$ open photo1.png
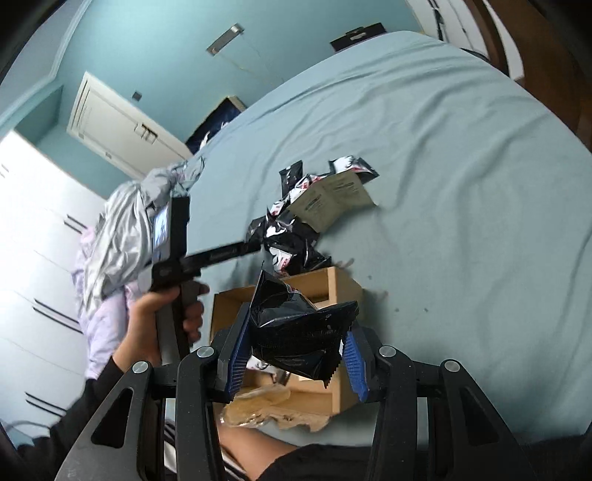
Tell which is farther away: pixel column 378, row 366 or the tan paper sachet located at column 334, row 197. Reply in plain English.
Of pixel column 378, row 366 and the tan paper sachet located at column 334, row 197, the one sitting further away is the tan paper sachet located at column 334, row 197.

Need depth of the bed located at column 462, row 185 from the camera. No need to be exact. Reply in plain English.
The camera is separated from the bed located at column 462, row 185 by 21cm.

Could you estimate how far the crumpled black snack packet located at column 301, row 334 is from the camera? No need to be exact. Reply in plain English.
The estimated depth of the crumpled black snack packet located at column 301, row 334 from the camera is 11cm.

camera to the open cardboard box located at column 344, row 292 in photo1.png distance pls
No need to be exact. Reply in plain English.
By my estimate, the open cardboard box located at column 344, row 292 in photo1.png is 20cm from the camera.

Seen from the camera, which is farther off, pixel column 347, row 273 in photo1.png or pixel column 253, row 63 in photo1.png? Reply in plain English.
For pixel column 347, row 273 in photo1.png versus pixel column 253, row 63 in photo1.png, the deeper object is pixel column 253, row 63 in photo1.png.

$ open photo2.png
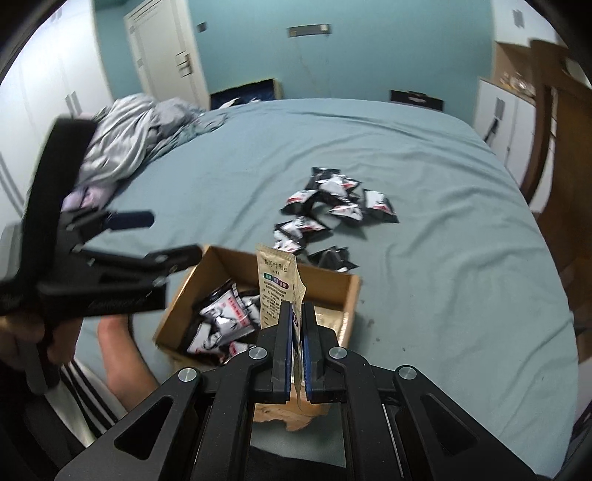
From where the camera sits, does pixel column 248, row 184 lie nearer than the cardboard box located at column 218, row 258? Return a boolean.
False

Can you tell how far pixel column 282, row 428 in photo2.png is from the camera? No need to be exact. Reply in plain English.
The estimated depth of pixel column 282, row 428 in photo2.png from the camera is 18cm.

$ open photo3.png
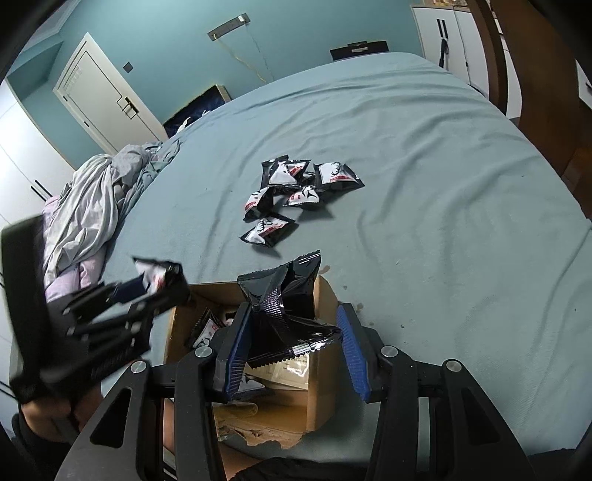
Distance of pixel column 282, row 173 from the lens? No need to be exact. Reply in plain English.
Measured from the camera, pixel column 282, row 173 is 31cm away.

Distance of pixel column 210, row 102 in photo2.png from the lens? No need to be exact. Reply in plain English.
From where the picture was taken, pixel column 210, row 102 in photo2.png is about 179cm away.

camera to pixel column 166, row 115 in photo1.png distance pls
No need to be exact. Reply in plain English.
Looking through the camera, pixel column 166, row 115 in photo1.png is about 170cm away.

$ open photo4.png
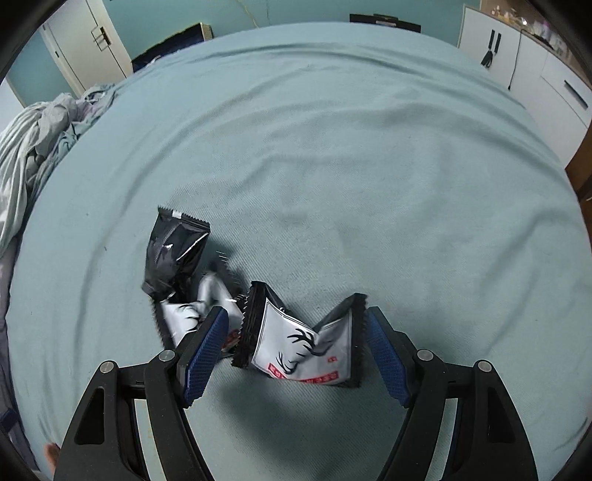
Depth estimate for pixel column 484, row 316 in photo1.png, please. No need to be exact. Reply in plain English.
The camera sees pixel column 484, row 316 in photo1.png at a depth of 15cm.

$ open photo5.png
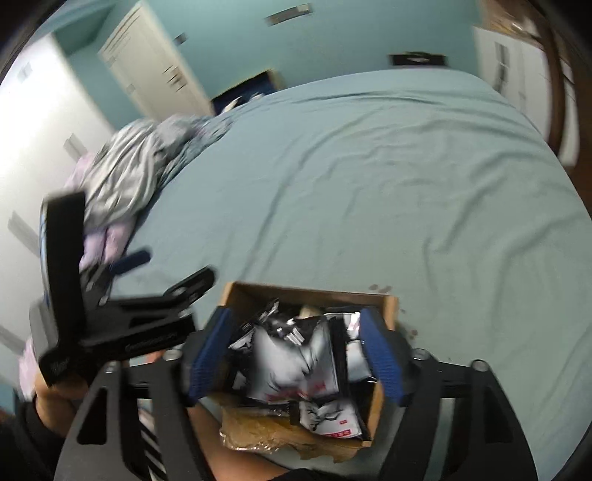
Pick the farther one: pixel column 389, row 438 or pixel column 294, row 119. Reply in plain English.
Comparing pixel column 294, row 119 and pixel column 389, row 438, the more distant object is pixel column 294, row 119.

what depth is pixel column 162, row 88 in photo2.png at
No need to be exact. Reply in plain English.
The range from the camera to pixel column 162, row 88 in photo2.png is 183cm.

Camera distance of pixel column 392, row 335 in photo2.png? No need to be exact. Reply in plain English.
Pixel column 392, row 335 in photo2.png has a depth from the camera of 23cm.

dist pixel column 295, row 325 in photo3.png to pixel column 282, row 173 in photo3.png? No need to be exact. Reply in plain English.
Pixel column 295, row 325 in photo3.png and pixel column 282, row 173 in photo3.png are 24cm apart.

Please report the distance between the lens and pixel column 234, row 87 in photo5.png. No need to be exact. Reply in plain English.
Relative to the camera, pixel column 234, row 87 in photo5.png sits at a depth of 156cm.

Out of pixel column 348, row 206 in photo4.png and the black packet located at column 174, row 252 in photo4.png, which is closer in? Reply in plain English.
Of pixel column 348, row 206 in photo4.png and the black packet located at column 174, row 252 in photo4.png, the lower depth value goes to the black packet located at column 174, row 252 in photo4.png.

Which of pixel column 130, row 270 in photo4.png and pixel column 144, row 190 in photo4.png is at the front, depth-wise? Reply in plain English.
Of pixel column 130, row 270 in photo4.png and pixel column 144, row 190 in photo4.png, the shallower in depth is pixel column 130, row 270 in photo4.png.

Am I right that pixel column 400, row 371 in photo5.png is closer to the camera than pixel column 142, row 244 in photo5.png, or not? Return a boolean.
True

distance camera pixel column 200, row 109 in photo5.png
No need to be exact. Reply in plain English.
The estimated depth of pixel column 200, row 109 in photo5.png from the camera is 192cm.

